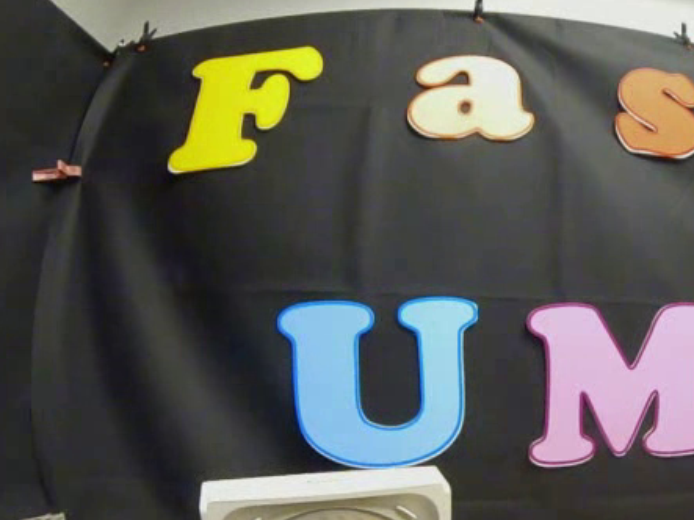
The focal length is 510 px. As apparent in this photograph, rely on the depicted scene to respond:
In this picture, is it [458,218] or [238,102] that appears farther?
[238,102]

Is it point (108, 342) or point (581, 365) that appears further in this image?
point (108, 342)

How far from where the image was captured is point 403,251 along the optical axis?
851 millimetres

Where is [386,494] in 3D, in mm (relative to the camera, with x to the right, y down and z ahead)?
(26, 234, 400)

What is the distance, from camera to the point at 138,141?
0.989 m

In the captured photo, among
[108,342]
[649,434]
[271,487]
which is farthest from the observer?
[108,342]

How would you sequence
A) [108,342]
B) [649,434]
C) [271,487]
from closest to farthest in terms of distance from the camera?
[271,487] < [649,434] < [108,342]

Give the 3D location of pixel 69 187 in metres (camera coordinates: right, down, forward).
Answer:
(-0.603, -0.203, 0.956)

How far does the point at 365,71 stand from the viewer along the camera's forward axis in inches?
38.30

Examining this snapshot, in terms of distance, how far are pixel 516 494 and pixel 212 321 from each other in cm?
62.2

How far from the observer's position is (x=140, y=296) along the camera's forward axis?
34.84 inches

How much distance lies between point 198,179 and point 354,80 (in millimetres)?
370

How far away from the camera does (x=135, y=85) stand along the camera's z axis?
1.044 meters

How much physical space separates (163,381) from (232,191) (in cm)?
40.0

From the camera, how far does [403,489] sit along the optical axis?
0.403 m

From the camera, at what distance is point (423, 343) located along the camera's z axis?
799 mm

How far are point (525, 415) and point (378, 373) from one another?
0.258 meters

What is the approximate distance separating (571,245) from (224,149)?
2.227 feet

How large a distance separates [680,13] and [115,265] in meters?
1.490

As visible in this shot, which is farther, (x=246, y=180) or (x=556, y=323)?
(x=246, y=180)

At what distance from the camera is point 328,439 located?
0.774 metres

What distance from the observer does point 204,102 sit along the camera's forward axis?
0.998 m

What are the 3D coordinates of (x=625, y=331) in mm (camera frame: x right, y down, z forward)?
(469, 126, 745)
